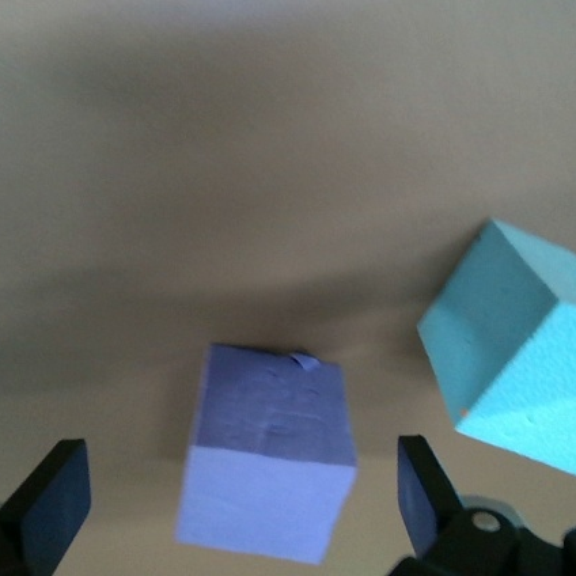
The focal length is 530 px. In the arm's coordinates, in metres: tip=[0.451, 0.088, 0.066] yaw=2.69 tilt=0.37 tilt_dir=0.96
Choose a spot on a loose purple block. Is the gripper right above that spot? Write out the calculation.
Loose purple block: at (269, 469)
Spot straight below the gripper: (262, 311)
Offset right in the picture ≈ 0.006 m
Offset up in the picture ≈ -0.029 m
Picture right, in the arm's axes = (cos(yaw), sin(yaw)) = (cos(2.69), sin(2.69)) = (-0.900, 0.436)
Picture up, in the arm's axes = (-sin(yaw), cos(yaw)) = (-0.436, -0.900)
Move = offset right * picture right + offset up * picture up = 0.006 * (-0.900, 0.436) + (-0.029) * (-0.436, -0.900) = (0.007, 0.029) m
Target = tip + move = (0.451, 0.088) + (0.007, 0.029) = (0.458, 0.117) m
Distance to move = sqrt(0.007^2 + 0.029^2) = 0.030 m
Lined up (within 0.02 m)? 0.030 >= 0.02, so no
